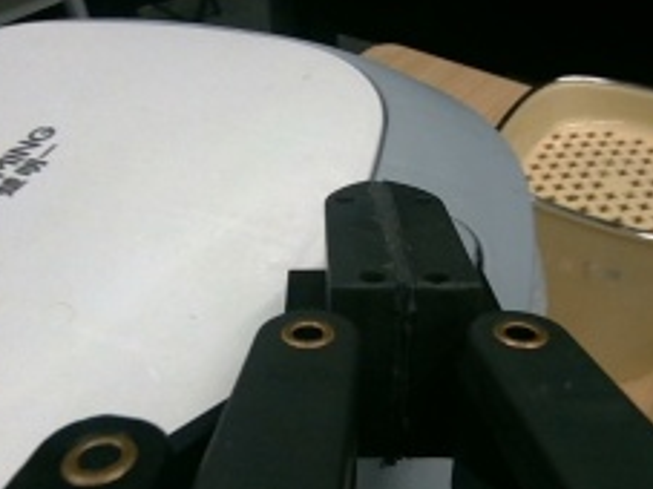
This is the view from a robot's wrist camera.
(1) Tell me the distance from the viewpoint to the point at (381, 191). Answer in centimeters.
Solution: 11.5cm
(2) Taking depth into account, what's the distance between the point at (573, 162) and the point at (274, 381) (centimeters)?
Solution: 35.4cm
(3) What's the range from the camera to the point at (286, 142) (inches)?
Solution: 5.7in
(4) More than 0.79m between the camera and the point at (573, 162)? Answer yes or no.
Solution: no
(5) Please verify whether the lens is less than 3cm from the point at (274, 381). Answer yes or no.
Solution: no
